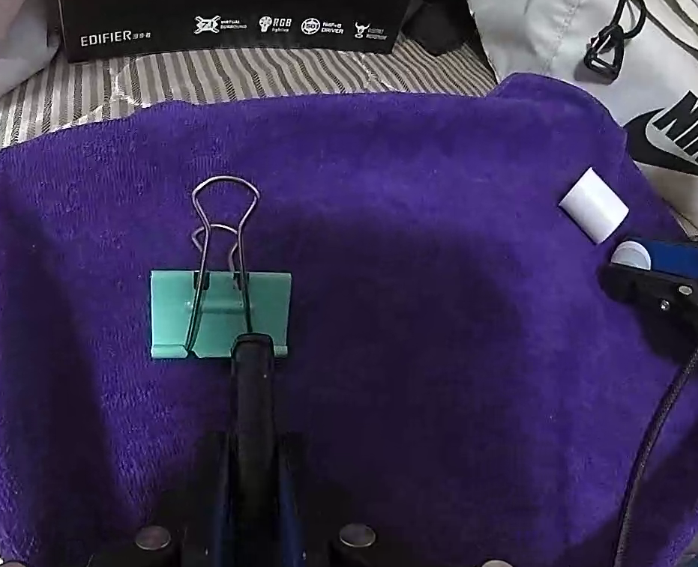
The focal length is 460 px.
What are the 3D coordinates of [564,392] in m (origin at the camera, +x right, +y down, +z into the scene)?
(0.090, 0.041, 0.170)

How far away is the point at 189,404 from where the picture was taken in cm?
12.5

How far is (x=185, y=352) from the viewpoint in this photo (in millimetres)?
128

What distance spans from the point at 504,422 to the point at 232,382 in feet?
0.323

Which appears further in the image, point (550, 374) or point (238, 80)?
point (238, 80)

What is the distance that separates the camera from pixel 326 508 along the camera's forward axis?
82 millimetres

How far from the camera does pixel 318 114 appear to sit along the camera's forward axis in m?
0.171

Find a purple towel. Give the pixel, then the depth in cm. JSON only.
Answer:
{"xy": [408, 290], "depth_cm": 17.2}

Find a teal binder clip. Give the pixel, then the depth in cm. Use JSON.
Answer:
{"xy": [220, 314], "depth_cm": 13.0}

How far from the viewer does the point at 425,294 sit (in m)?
0.174

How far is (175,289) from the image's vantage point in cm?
12.4

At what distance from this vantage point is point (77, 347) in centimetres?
11.9

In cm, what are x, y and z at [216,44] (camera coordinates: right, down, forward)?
(-7.1, -14.4, 24.0)

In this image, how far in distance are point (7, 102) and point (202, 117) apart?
132 millimetres

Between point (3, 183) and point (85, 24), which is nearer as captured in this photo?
point (3, 183)

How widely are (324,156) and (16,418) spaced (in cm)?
14.4

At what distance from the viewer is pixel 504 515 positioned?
135 millimetres

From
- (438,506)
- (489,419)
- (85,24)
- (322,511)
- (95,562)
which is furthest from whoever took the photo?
(85,24)

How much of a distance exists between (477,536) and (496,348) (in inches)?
2.77
